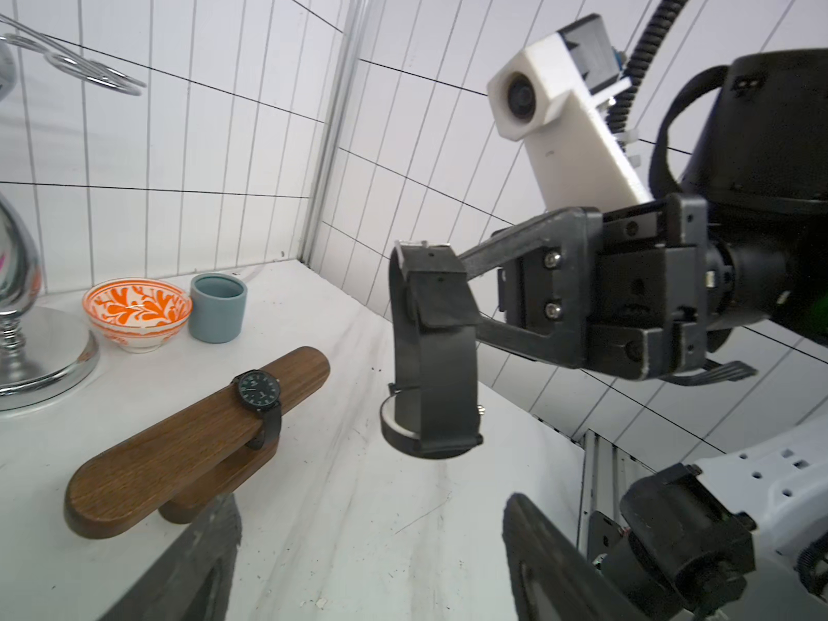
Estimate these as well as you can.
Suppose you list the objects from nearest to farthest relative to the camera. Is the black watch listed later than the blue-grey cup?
no
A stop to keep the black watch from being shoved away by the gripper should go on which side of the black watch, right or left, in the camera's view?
left
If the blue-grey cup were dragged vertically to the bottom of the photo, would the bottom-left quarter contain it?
yes
